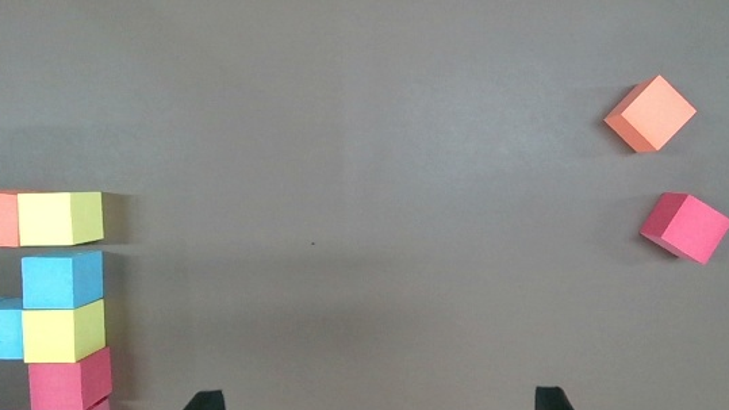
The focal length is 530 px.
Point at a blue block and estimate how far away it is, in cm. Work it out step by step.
Pixel: (65, 279)
Endpoints: (61, 252), (64, 308)
Size in the image = √((64 - 61)² + (308 - 252)²) = 56 px
Real size ≈ 6.5 cm
Distance from the camera = focal length · real size / size in the image = 530 · 6.5 / 56 = 61.5 cm
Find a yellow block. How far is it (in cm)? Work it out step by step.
Pixel: (56, 334)
Endpoints: (62, 310), (66, 361)
Size in the image = √((66 - 62)² + (361 - 310)²) = 51 px
Real size ≈ 6.1 cm
Distance from the camera = focal length · real size / size in the image = 530 · 6.1 / 51 = 63.4 cm
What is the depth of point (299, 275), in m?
0.662
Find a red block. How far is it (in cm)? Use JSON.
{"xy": [62, 387], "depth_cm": 61.1}
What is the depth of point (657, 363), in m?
0.669
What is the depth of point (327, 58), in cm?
64.5
